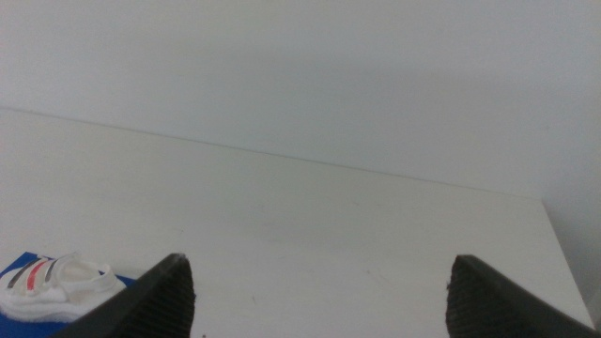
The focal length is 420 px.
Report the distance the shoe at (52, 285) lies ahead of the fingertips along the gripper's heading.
About 0.212 meters along the axis.

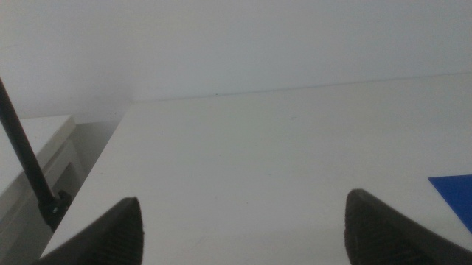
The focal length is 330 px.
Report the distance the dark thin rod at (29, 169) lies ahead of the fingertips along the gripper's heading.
About 0.285 meters along the axis.

